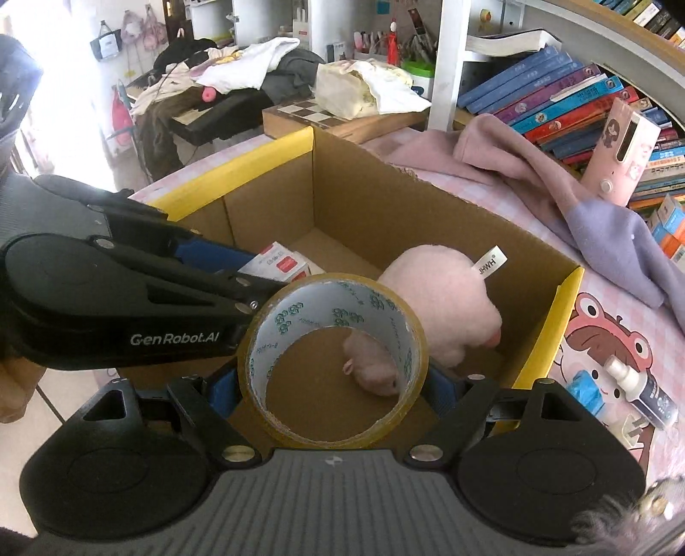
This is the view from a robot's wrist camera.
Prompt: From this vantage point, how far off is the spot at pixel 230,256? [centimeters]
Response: 17.4 centimeters.

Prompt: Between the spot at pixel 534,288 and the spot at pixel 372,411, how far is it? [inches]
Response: 5.5 inches.

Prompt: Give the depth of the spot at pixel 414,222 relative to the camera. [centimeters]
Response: 22.7 centimeters.

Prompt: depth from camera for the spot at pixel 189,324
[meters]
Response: 0.088 meters.

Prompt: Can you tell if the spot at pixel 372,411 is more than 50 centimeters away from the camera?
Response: Nope.

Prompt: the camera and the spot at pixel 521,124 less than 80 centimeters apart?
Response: Yep.

